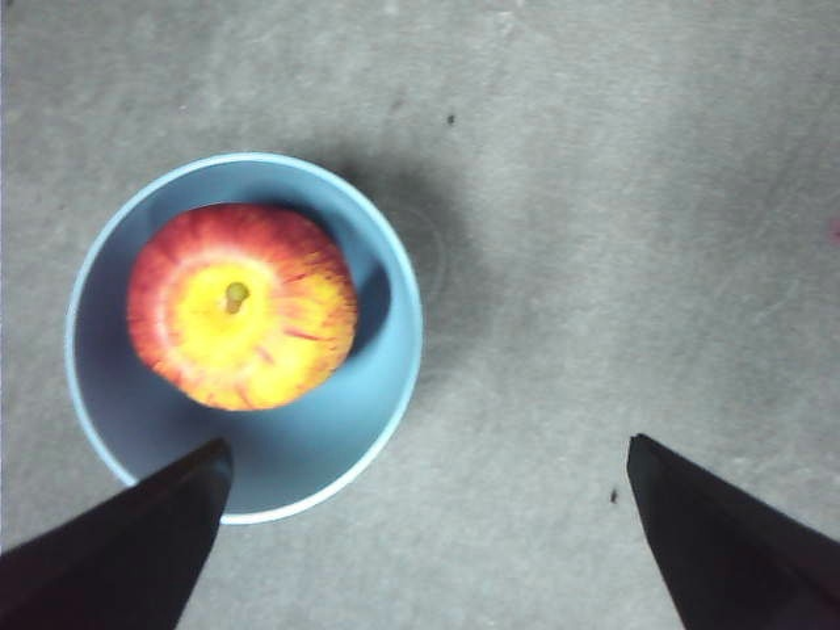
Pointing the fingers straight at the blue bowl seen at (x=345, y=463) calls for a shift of 28 mm left and 43 mm down.
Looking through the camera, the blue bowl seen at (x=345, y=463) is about 193 mm away.
